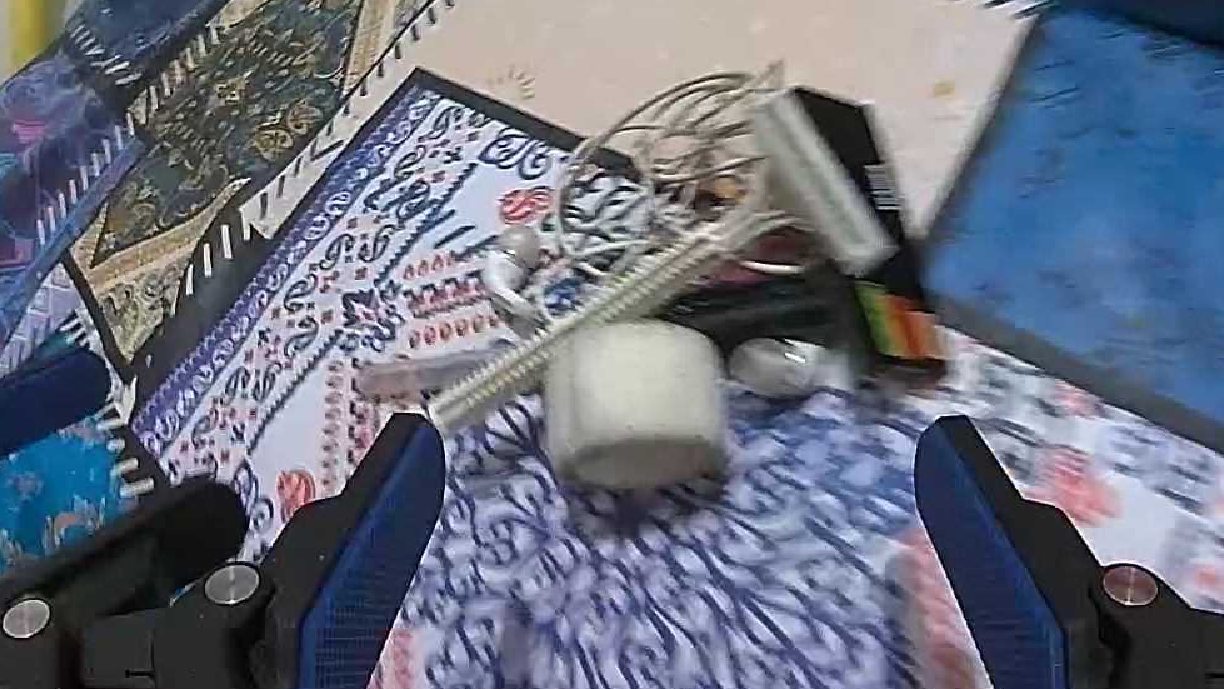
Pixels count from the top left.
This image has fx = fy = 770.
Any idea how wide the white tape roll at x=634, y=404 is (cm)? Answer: around 3.6 cm
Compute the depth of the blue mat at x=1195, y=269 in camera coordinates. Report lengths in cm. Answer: around 15.5 cm
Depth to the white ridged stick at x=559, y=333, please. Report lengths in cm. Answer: around 16.4 cm
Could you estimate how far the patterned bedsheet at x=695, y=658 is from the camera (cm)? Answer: around 14.3 cm
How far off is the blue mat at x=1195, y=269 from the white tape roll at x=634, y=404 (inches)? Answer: around 5.3 in
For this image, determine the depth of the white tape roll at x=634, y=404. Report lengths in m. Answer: around 0.142 m
